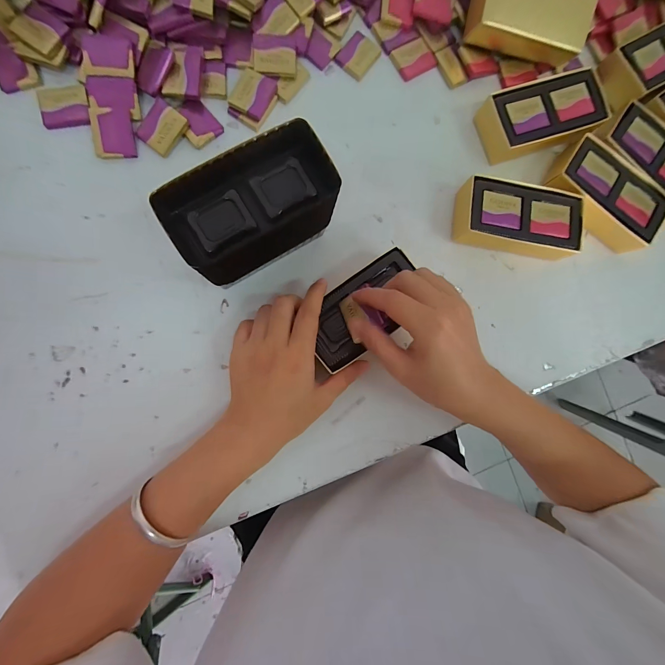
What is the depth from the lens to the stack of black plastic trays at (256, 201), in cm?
24.5
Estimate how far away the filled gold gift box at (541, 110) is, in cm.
31.0
